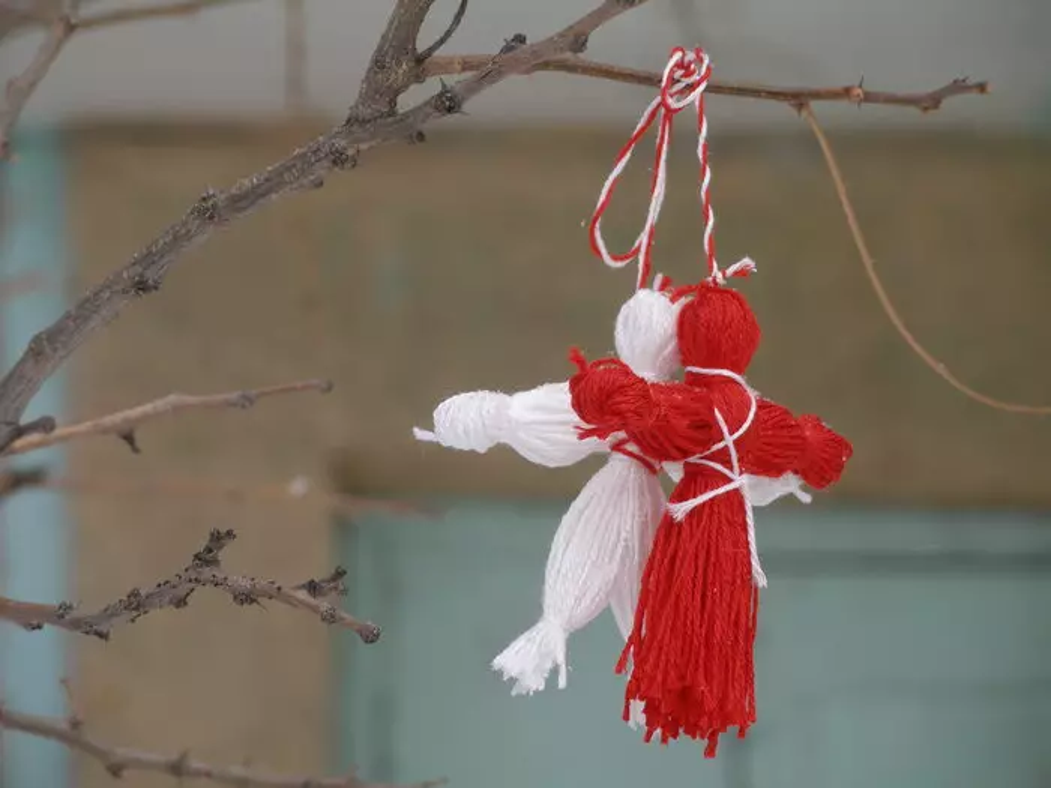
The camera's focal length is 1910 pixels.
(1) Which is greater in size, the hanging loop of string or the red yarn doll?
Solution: The red yarn doll.
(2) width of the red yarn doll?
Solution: 50 millimeters.
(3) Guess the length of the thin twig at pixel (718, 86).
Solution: 111 millimeters.
